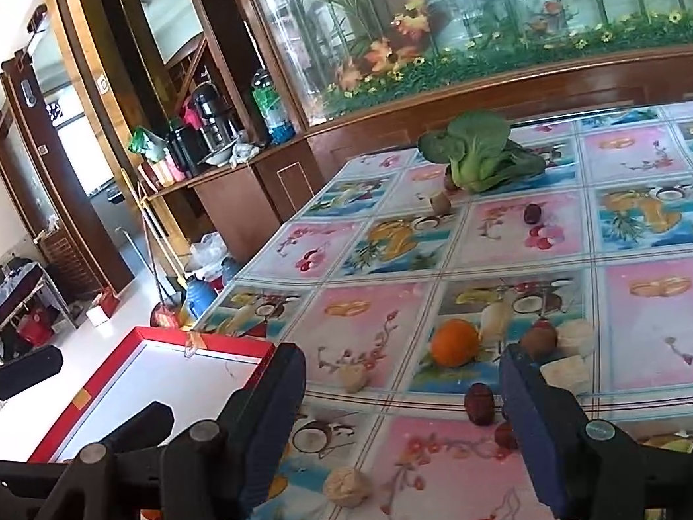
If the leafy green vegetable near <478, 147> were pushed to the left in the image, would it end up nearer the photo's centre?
yes
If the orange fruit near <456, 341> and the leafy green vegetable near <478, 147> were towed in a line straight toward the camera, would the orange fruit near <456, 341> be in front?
yes
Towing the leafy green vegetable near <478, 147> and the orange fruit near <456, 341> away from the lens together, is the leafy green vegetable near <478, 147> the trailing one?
no
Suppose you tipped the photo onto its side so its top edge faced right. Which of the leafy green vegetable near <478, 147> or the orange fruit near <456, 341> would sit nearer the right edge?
the leafy green vegetable
